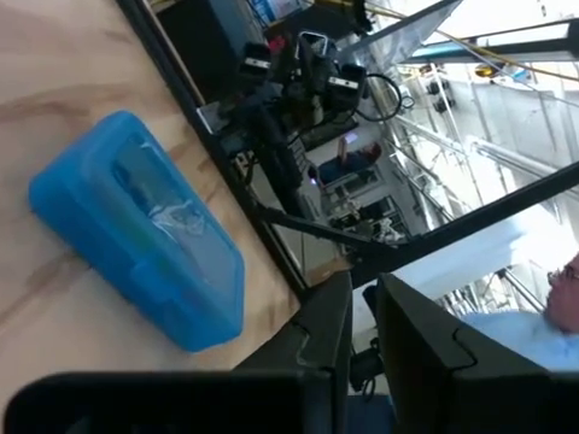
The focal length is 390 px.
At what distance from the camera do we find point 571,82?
2.877 m

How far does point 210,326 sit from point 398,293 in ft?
0.735

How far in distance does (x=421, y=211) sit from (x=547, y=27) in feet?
6.092

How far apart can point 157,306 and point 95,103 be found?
0.168m

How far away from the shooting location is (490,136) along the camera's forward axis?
379.9cm

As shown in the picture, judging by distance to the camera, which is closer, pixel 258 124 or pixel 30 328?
pixel 30 328

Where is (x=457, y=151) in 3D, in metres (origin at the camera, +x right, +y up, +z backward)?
(1.755, 0.686, -3.913)

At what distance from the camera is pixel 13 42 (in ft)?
0.885

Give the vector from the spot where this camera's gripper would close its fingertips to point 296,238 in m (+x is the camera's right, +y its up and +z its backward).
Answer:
(-0.009, -0.015, -0.539)

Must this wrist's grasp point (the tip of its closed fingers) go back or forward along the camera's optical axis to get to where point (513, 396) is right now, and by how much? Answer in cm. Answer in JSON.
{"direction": "back", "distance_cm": 7.0}

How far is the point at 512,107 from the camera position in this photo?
345.7 centimetres

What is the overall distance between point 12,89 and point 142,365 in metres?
0.187

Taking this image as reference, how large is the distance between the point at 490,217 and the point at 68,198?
1.592 ft

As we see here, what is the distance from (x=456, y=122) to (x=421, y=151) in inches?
18.10

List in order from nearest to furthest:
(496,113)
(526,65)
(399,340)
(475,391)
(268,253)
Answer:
1. (475,391)
2. (399,340)
3. (268,253)
4. (526,65)
5. (496,113)

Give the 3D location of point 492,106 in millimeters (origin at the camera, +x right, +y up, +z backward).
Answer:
(2019, 1099, -3688)

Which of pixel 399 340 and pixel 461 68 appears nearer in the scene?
pixel 399 340

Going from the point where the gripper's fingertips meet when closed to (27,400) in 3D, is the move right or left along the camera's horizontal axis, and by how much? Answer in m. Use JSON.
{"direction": "left", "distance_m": 0.045}

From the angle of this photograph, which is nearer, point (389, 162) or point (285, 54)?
point (285, 54)

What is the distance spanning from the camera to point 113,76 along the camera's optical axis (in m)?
0.356

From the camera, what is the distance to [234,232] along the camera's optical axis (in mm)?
452

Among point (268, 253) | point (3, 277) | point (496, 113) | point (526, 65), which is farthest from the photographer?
point (496, 113)

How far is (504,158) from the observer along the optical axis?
3.620 metres

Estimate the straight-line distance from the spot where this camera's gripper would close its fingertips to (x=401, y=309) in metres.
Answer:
0.030

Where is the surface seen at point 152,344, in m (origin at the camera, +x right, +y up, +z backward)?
(-0.091, -0.086, -0.272)

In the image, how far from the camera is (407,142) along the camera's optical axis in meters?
4.065

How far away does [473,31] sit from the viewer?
3260 millimetres
